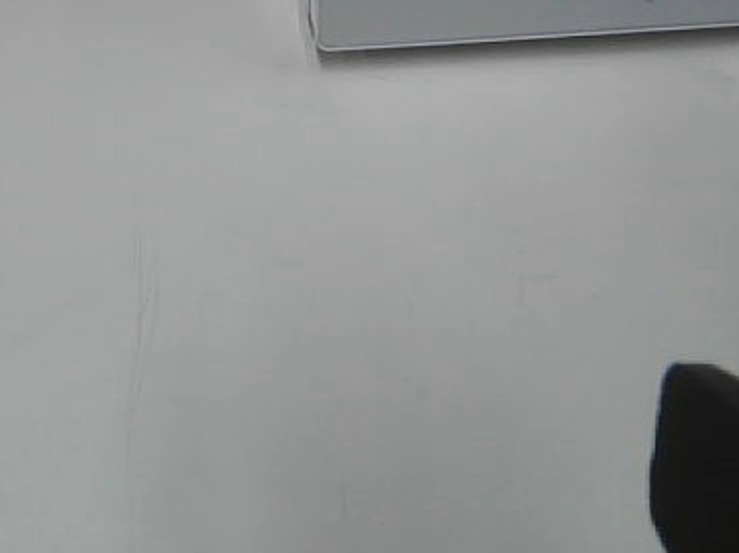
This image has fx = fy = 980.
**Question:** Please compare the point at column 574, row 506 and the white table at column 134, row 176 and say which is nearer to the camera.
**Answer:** point at column 574, row 506

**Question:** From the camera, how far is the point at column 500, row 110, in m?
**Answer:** 0.518

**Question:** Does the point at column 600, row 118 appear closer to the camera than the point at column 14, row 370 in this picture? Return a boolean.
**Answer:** false

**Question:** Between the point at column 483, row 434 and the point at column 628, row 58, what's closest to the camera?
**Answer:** point at column 483, row 434

